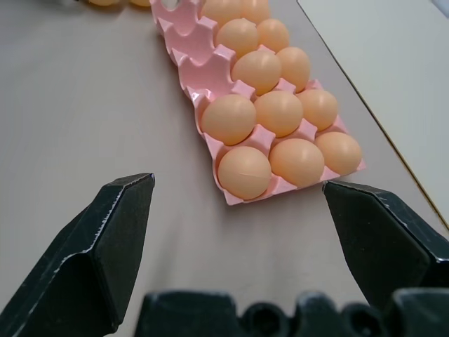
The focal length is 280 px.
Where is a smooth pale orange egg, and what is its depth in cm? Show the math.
Pixel: (297, 161)
Edges: (274, 147), (321, 174)
Span in the image = sqrt((321 - 274)^2 + (174 - 147)^2) = 54 px
Actual span: about 4.1 cm
Depth = focal length * actual span / span in the image = 280 * 4.1 / 54 = 21.3 cm
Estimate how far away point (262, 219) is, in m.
0.213
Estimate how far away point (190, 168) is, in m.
0.221
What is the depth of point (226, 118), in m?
0.204
